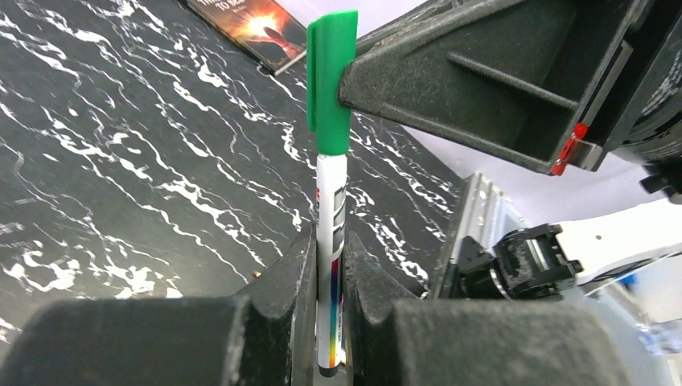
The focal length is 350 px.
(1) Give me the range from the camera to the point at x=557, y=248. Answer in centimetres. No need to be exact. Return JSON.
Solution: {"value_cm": 39}
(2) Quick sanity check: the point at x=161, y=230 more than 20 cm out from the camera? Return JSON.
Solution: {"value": true}
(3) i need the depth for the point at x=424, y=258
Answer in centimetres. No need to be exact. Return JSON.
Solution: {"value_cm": 49}
